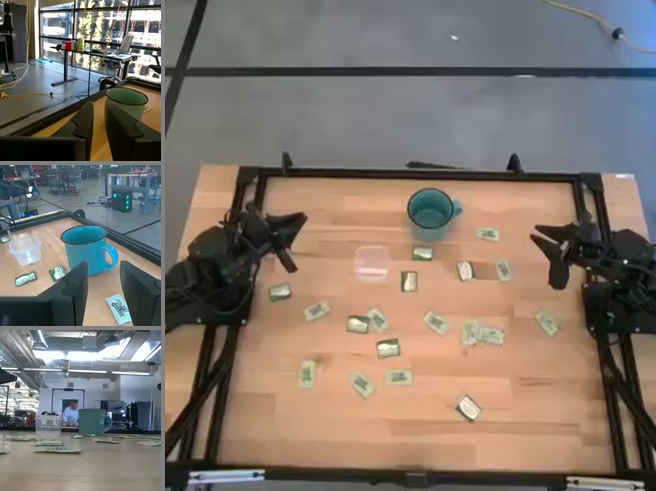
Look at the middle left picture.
<question>Measure how far the teal mug @ column 83, row 250 is from the gripper's fingertips. Tell me briefly.</question>
<answer>Roughly 214 mm.</answer>
